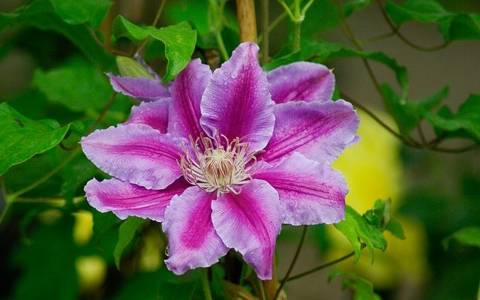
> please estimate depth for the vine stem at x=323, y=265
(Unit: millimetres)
approximately 651 millimeters
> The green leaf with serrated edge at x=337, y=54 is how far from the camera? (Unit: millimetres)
approximately 654 millimeters
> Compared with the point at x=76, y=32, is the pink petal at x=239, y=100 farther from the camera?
no
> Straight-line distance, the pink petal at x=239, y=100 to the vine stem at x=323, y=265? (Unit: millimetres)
approximately 134 millimeters
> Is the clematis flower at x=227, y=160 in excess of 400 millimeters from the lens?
yes
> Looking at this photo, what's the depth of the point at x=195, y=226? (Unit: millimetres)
approximately 545 millimeters
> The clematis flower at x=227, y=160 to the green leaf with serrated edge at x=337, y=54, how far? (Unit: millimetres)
approximately 122 millimeters
